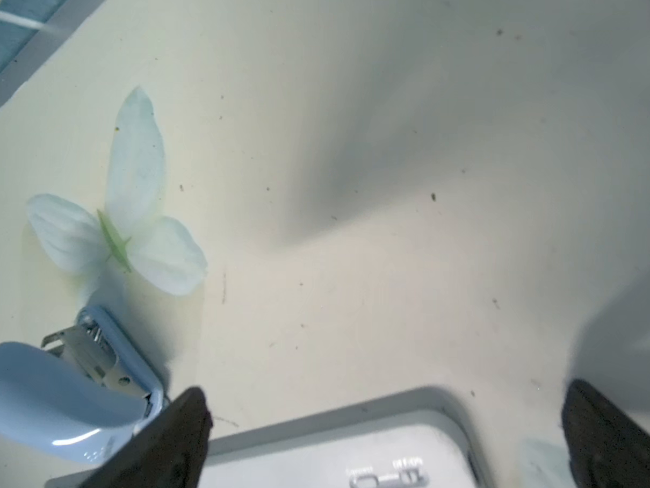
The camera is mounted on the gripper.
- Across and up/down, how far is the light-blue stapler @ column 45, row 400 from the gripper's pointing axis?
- left 4.6 in, then down 1.2 in
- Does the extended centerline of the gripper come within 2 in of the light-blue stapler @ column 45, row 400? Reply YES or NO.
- NO
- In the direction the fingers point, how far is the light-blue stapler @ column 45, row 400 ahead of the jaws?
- 0.8 in
